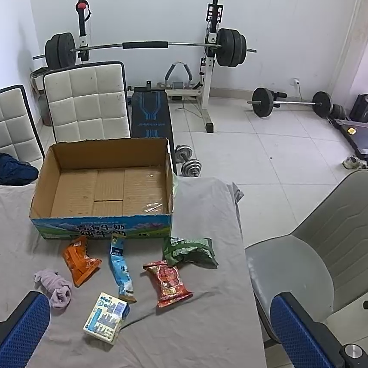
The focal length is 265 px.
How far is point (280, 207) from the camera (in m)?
1.579
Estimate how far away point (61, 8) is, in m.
1.470
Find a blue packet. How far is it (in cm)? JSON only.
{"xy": [121, 271], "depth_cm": 58.1}
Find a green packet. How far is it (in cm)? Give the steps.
Location: (188, 250)
Opposite edges: (162, 250), (215, 253)
Span in the image = √((215 − 162)² + (253 − 250)²) = 53 px
True span ≈ 12.4 cm
Depth = focal length × true span ÷ span in the image = 265 × 12.4 ÷ 53 = 62.0 cm
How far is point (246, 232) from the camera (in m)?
1.460
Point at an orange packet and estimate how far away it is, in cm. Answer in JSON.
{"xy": [79, 261], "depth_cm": 57.0}
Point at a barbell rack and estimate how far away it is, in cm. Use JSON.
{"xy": [145, 45], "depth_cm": 157.7}
